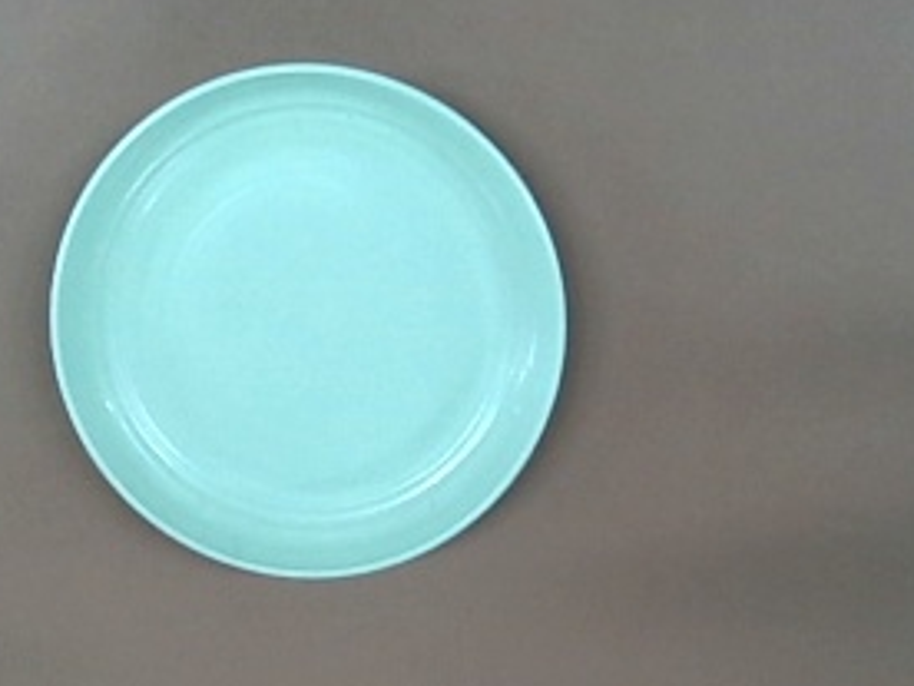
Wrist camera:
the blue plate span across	19.9 cm.
